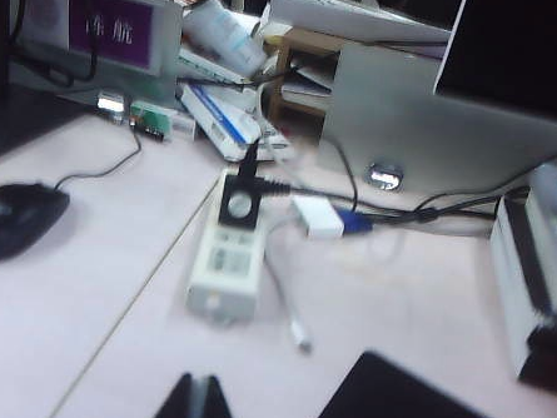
<question>Compute the distance along the gripper's forward axis from the finger tips to the black mouse at pixel (x=11, y=217). In m, please.</question>
<answer>0.339 metres.</answer>
<question>In which direction and by how much should the end effector translate sideways to align with the black mouse at pixel (x=11, y=217)? In m, please.</question>
<answer>0.204 metres left.</answer>
